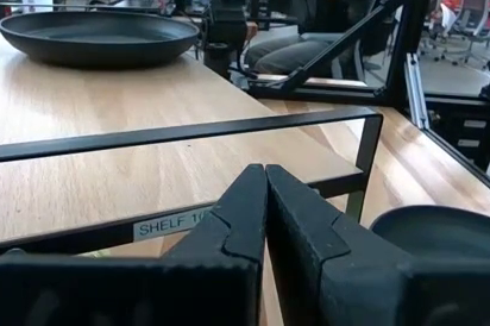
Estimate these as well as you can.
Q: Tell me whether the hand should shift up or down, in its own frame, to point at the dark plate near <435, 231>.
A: Down
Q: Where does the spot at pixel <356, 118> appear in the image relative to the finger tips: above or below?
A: Above
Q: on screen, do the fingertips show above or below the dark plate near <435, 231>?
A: Above
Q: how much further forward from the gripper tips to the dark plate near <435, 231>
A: 0.229 meters
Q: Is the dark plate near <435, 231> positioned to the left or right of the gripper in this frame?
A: Right
